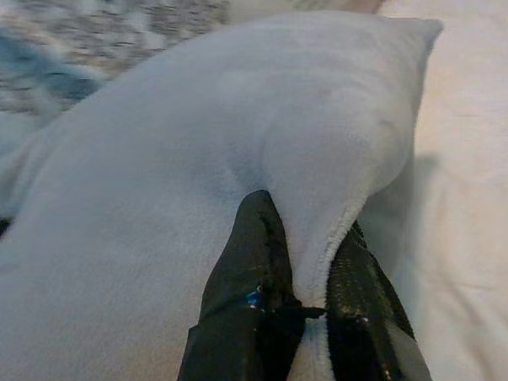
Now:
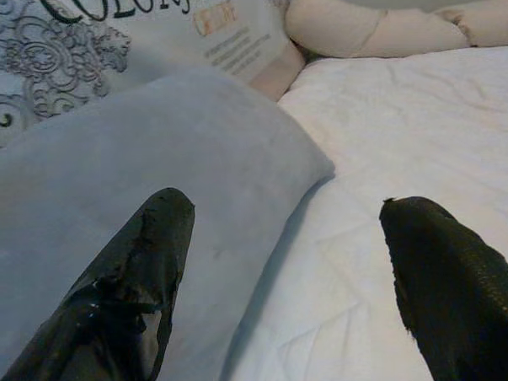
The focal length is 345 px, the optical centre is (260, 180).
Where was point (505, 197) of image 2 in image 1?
out of view
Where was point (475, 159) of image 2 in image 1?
out of view
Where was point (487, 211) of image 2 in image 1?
out of view
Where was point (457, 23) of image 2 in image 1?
out of view
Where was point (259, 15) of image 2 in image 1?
out of view
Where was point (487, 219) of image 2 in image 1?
out of view
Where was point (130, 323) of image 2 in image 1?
on the gripper
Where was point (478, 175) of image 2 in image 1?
out of view
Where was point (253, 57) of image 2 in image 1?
out of view
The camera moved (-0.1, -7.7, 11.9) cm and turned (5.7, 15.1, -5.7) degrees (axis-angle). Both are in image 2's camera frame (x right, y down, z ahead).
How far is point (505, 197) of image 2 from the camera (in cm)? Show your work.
Same point in image 1: out of view, so can't triangulate
Estimated depth ≈ 42.4 cm
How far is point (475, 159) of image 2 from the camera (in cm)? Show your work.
Same point in image 1: out of view, so can't triangulate
Estimated depth ≈ 50.1 cm
